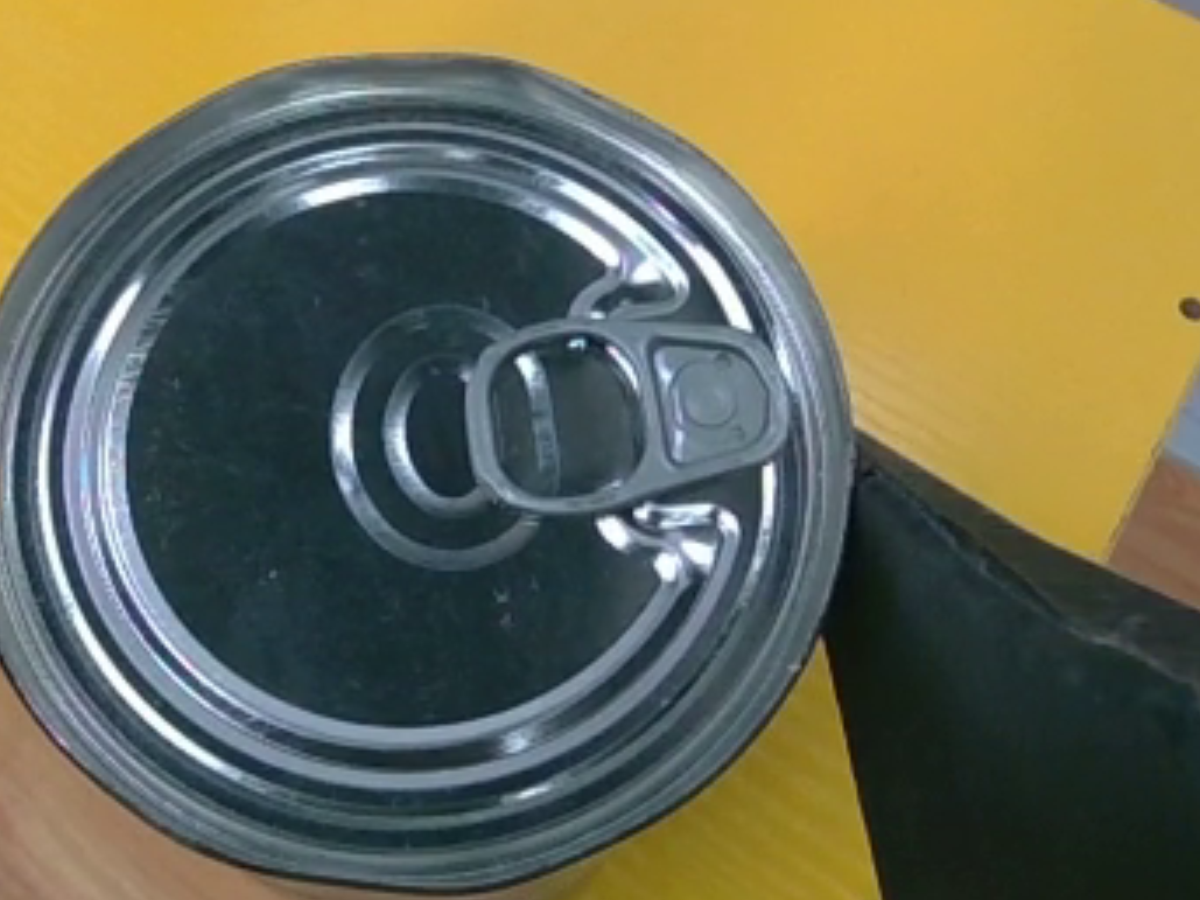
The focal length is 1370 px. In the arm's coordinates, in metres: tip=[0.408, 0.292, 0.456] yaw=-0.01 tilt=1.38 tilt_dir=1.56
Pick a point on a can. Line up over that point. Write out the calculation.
Can: pixel (404, 421)
Where the gripper would land: (410, 460)
Gap right in the image ≈ 0.000 m
Gap up in the image ≈ -0.007 m (as if seen from straight overhead; perspective puts the point's pixel above the landing spot)
Image right, in the arm's axes = (cos(yaw), sin(yaw)) = (cos(-0.01), sin(-0.01)) = (1.000, -0.010)
Image up, in the arm's axes = (-sin(yaw), cos(yaw)) = (0.010, 1.000)
Move = gap right × image right + gap up × image up = 0.000 × (1.000, -0.010) + (-0.007) × (0.010, 1.000) = (0.000, -0.007) m
Target = tip + move = (0.408, 0.292) + (0.000, -0.007) = (0.408, 0.285) m
Distance to move = √(0.000² + (-0.007)²) = 0.007 m
Lined up before moving (within 0.02 m)? 0.007 < 0.02, so yes
